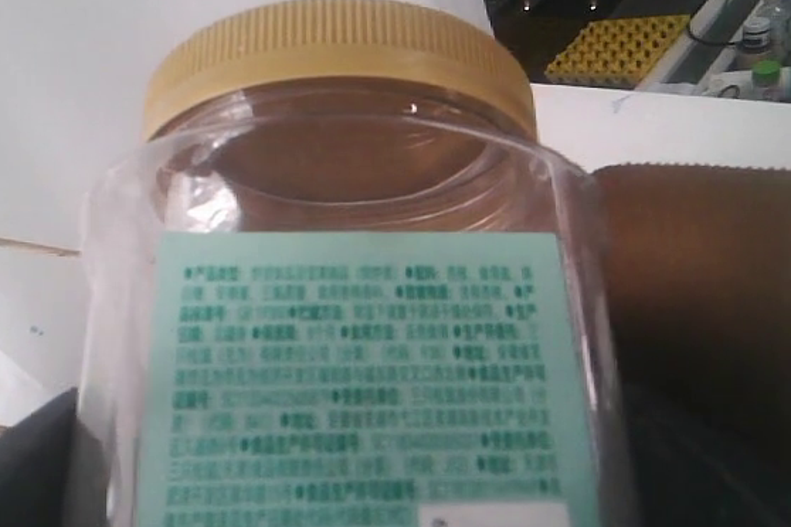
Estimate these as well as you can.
Check the wrist cam and decide if the hand goes up or down to aim at the bottle at (350, 400).
Up

